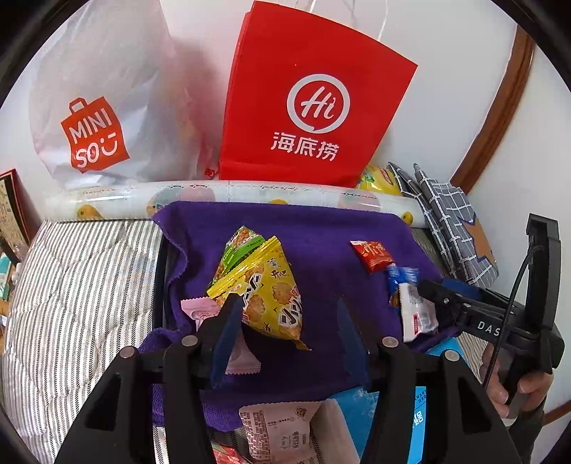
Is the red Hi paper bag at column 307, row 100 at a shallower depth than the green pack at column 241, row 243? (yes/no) no
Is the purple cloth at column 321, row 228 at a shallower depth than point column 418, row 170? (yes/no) yes
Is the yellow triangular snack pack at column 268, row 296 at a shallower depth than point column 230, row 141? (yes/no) yes
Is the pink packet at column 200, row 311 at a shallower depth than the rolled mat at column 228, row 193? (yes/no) yes
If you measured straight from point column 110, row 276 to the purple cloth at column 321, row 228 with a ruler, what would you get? around 25.9 centimeters
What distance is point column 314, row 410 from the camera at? around 11.8 centimeters
